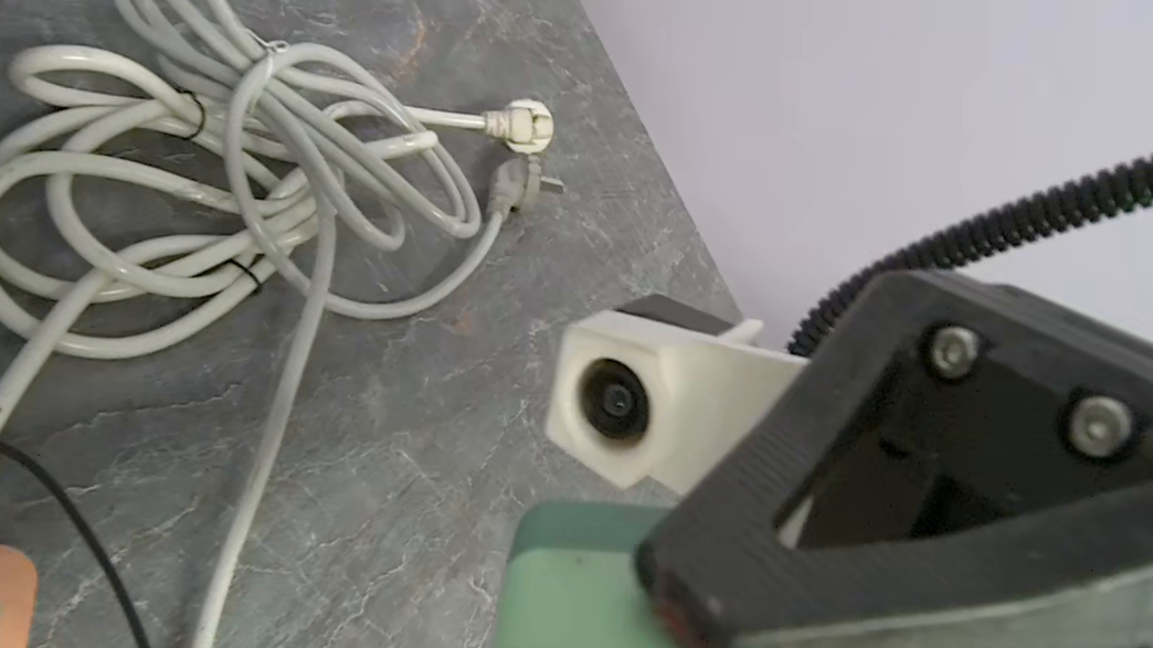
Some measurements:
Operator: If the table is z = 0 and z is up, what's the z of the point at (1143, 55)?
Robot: 0.309 m
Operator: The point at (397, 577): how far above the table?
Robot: 0.000 m
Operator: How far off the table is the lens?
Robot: 0.284 m
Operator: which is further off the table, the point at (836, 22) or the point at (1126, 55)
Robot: the point at (1126, 55)
